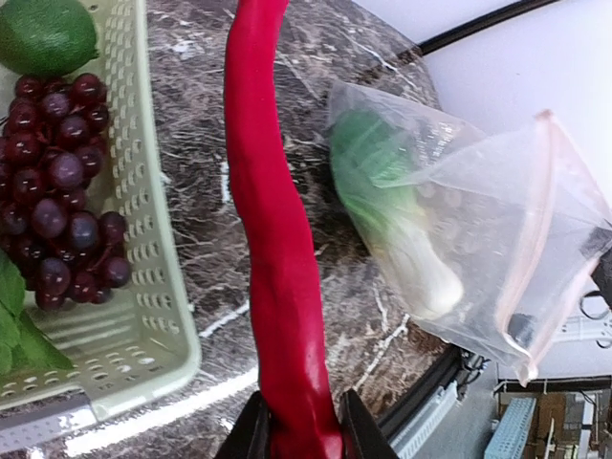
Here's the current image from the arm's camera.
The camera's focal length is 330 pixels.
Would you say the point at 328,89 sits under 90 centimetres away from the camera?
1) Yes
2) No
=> 1) Yes
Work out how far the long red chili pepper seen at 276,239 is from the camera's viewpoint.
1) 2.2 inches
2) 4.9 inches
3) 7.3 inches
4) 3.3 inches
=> 4) 3.3 inches
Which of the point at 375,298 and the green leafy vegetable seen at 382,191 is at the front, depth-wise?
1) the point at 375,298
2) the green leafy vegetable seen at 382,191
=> 2) the green leafy vegetable seen at 382,191
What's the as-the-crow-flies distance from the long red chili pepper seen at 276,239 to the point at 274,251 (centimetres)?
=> 0.3 centimetres
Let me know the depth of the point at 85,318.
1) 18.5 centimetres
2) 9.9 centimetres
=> 1) 18.5 centimetres
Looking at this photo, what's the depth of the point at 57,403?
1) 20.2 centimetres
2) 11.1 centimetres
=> 2) 11.1 centimetres
